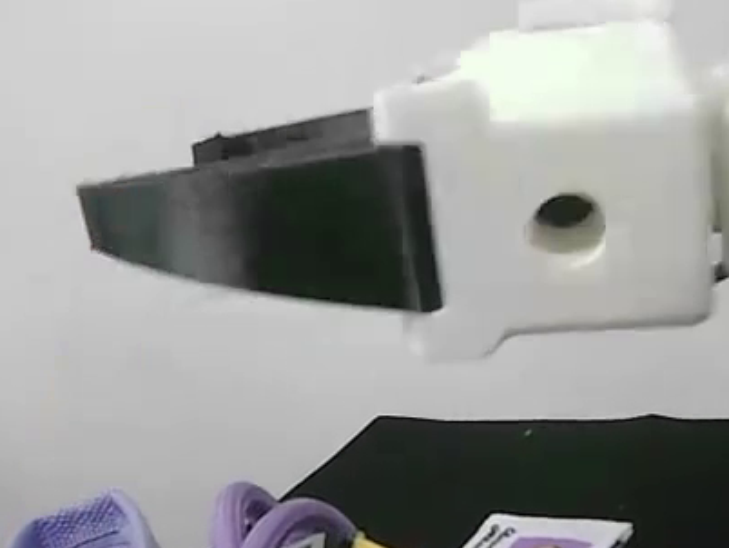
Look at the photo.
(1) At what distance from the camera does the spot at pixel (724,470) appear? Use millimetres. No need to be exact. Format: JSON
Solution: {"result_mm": 468}
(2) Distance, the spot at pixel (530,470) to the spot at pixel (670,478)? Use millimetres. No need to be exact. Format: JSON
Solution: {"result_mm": 85}
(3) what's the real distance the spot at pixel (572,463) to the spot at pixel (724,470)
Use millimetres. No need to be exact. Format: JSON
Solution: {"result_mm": 89}
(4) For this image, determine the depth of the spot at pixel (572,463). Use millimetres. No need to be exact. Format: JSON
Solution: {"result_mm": 514}
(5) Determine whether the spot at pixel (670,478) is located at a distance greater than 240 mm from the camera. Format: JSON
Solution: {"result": true}
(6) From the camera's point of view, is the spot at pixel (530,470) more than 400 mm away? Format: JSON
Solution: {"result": true}
